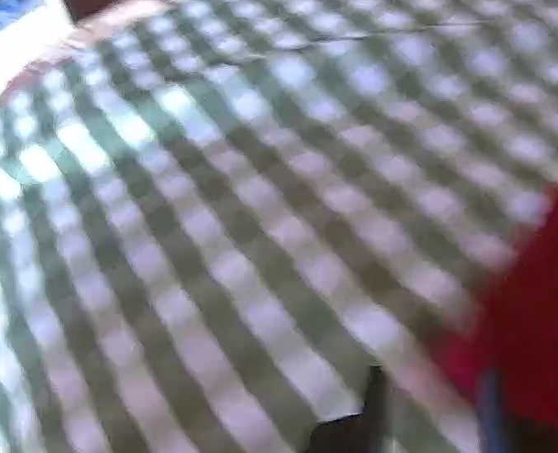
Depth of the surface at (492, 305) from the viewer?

roughly 16.4 cm

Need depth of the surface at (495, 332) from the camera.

roughly 15.7 cm

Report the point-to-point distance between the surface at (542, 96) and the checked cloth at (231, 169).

roughly 15.2 cm

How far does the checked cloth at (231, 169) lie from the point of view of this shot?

roughly 23.2 cm

